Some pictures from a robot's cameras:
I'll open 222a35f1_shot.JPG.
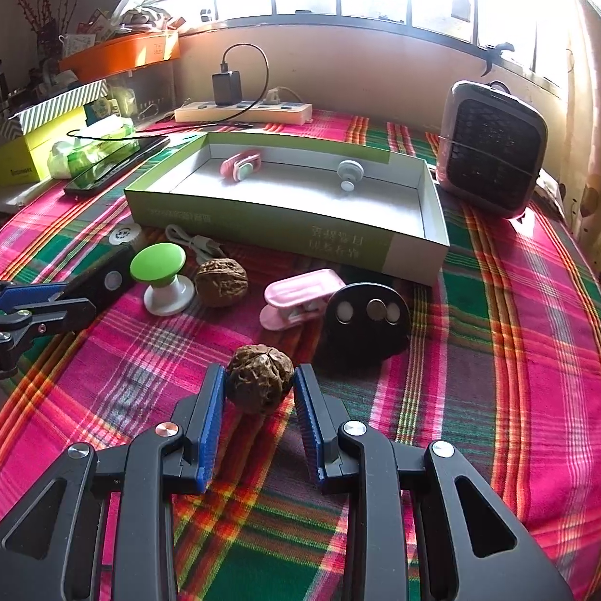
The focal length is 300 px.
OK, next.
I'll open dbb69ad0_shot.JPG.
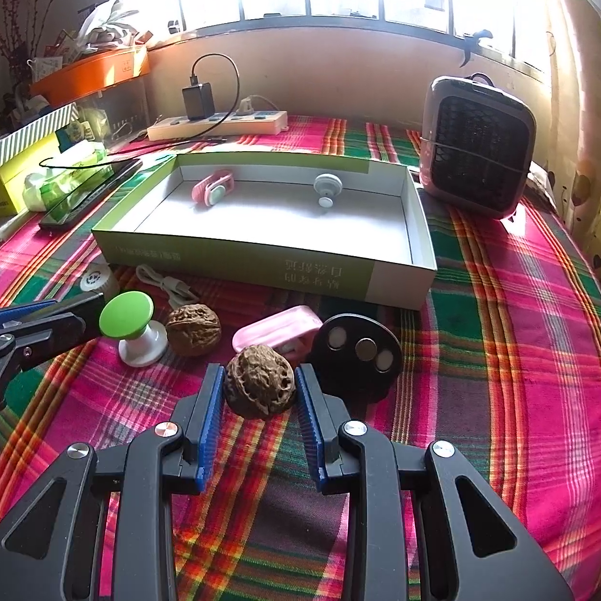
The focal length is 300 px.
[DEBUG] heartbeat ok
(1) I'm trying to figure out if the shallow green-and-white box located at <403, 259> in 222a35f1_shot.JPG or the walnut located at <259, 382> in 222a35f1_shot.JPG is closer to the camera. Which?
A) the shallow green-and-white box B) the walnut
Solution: B
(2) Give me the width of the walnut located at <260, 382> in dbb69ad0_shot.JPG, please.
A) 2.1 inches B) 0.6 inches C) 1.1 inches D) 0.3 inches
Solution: C
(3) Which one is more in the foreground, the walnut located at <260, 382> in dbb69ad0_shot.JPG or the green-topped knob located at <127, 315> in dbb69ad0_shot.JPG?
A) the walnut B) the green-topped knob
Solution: A
